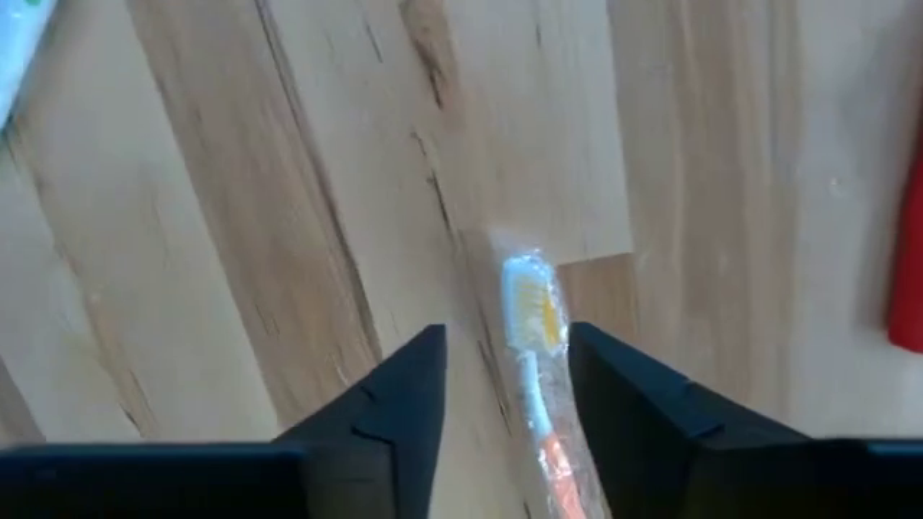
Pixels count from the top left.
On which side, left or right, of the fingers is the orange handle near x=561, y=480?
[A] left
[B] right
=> [B]
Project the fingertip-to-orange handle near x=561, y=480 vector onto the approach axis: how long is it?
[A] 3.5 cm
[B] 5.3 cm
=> [A]
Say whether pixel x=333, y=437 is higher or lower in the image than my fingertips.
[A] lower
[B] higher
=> [A]
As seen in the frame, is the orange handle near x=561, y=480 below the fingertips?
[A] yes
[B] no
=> [A]
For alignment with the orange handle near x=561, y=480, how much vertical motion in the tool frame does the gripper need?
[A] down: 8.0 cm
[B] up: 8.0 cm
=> [A]
